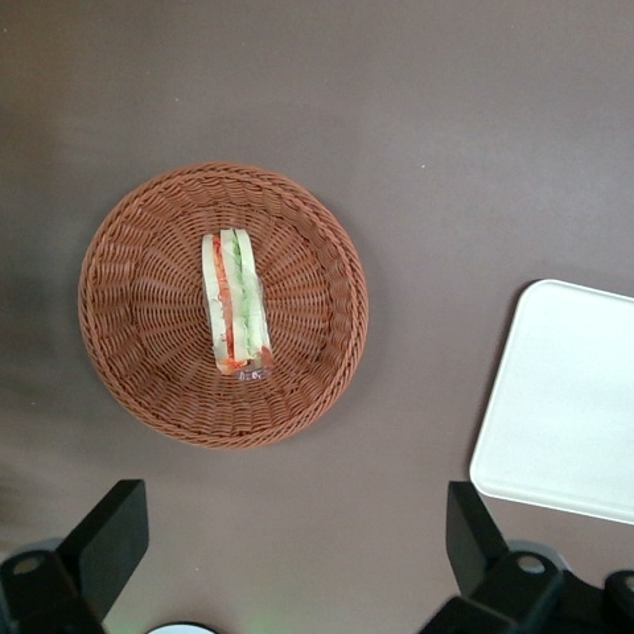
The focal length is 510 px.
Verify: TCP axis passes within 4 centimeters of the sandwich at [235, 303]. Reply YES or NO. -> NO.
